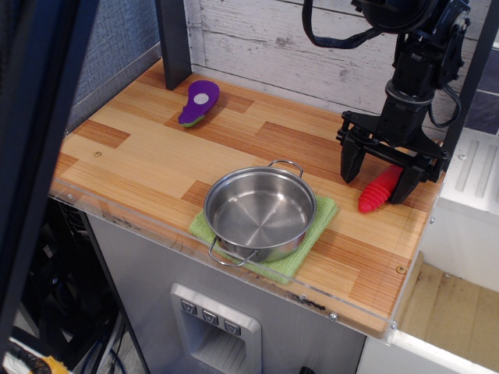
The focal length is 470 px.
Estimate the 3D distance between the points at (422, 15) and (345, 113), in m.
0.165
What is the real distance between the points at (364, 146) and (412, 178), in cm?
5.4
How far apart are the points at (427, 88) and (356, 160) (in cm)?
10.5
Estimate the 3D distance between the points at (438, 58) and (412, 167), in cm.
9.9
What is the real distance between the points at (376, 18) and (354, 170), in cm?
19.7
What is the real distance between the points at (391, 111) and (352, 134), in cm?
5.0
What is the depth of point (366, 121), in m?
0.441
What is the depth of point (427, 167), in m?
0.427
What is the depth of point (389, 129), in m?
0.419
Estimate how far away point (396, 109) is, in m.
0.405
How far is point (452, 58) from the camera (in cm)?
37.1
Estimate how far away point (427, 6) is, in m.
0.286
